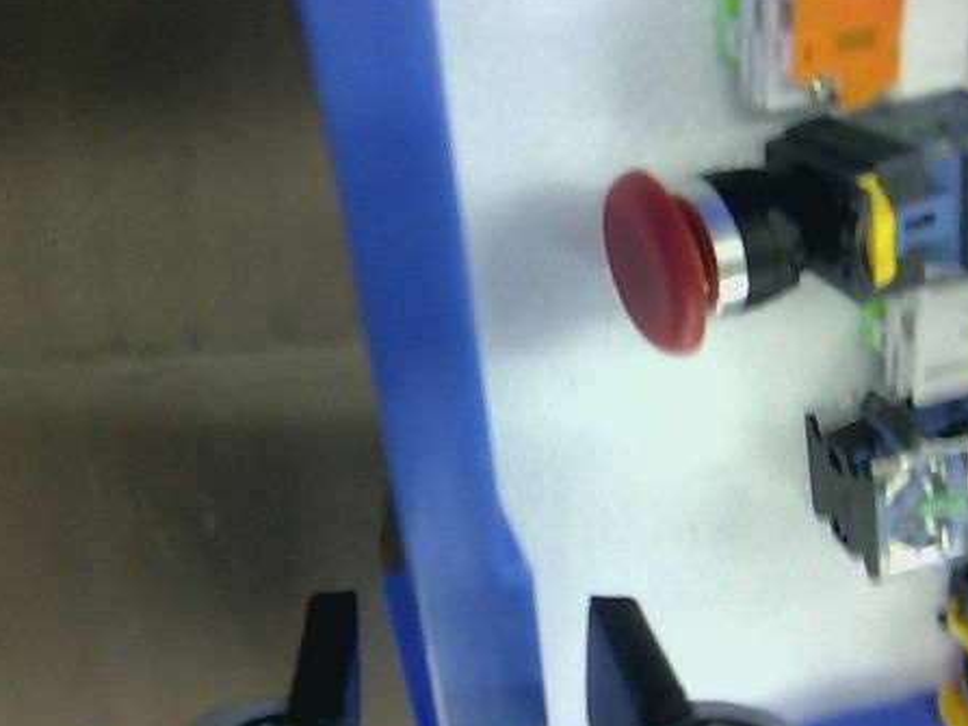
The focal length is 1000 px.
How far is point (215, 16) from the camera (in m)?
0.21
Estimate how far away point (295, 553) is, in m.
0.27
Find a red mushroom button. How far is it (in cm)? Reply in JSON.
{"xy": [665, 261], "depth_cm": 20.0}
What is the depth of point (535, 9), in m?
0.21
